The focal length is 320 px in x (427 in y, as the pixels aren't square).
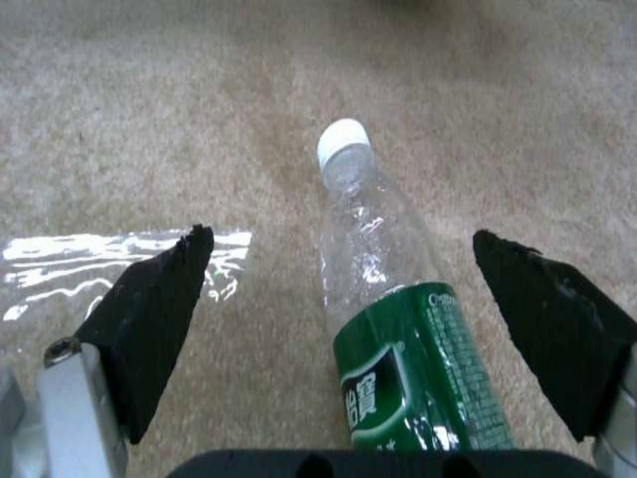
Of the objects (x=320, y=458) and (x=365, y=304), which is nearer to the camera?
(x=320, y=458)

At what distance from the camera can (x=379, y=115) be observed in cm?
26.5

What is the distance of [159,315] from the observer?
0.273 feet

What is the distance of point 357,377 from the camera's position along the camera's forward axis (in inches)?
4.99

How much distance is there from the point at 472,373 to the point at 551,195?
0.679ft

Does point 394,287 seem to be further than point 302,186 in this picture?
No

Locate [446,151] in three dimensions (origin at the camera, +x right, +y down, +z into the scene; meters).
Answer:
(0.103, -0.054, 0.261)

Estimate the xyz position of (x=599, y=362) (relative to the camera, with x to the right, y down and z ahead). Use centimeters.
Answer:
(6.4, 2.1, 7.3)

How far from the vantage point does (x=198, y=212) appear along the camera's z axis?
0.196m

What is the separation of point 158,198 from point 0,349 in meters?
0.088

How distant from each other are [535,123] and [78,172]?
37.0 cm

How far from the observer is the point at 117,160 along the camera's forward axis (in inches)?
7.91

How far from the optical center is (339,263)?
0.490ft

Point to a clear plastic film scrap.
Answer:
[99, 265]

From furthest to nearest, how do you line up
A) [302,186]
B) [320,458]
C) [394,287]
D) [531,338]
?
[302,186] → [394,287] → [531,338] → [320,458]

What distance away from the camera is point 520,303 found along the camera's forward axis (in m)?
0.098

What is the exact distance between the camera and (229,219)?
7.76 inches

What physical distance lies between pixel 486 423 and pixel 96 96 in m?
0.266
